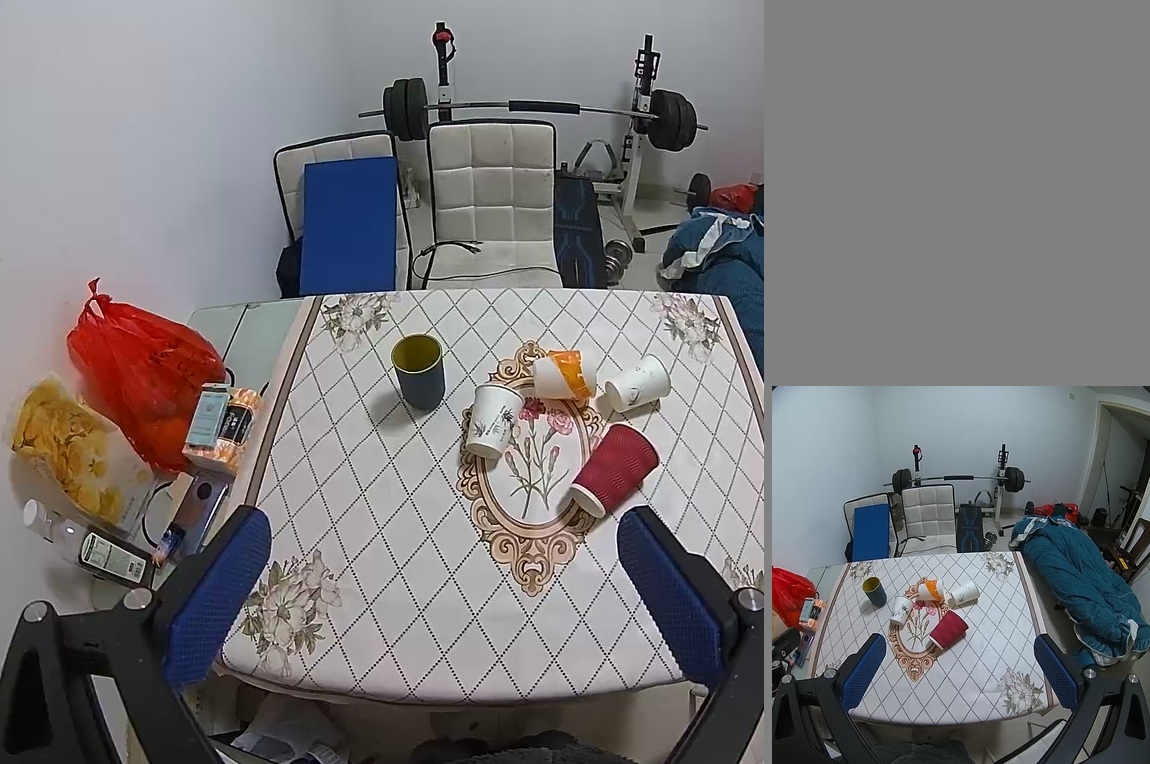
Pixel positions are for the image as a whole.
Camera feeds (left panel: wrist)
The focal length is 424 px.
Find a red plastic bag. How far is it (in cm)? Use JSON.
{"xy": [135, 364], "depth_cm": 52.8}
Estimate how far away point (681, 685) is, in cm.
81.9
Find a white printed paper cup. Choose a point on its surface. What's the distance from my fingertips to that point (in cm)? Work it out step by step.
Where the fingertips would meet: at (440, 491), depth ≈ 13.1 cm
White printed paper cup: at (492, 420), depth ≈ 55.2 cm
Ahead = object depth - fingertip depth = 55.2 - 13.1 = 42.1 cm
Right of the fingertips ≈ 6.8 cm
Down from the fingertips ≈ 1.7 cm
Straight-line distance = √(ahead² + right² + down²) = √(42.1² + 6.8² + 1.7²) = 42.7 cm
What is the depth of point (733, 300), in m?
1.303
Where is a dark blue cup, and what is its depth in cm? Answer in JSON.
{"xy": [417, 372], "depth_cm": 57.8}
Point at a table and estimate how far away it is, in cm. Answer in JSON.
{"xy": [409, 578], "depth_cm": 49.1}
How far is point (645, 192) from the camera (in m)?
2.209
